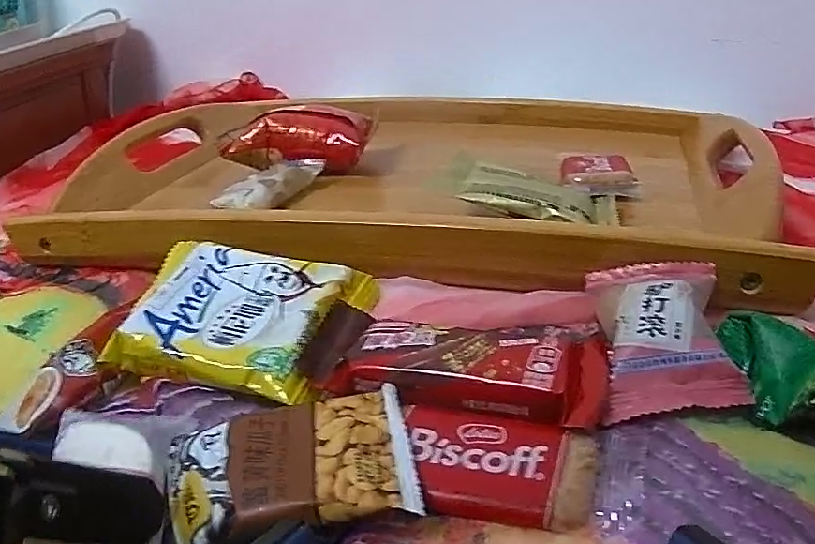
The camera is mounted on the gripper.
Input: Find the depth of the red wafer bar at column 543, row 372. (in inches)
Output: About 7.9 inches
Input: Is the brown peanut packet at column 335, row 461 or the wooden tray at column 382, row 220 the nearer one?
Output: The brown peanut packet
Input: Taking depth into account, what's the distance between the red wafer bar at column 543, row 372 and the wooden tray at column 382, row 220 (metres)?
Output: About 0.099 metres
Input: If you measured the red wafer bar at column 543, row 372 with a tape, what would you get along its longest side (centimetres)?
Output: About 7.9 centimetres
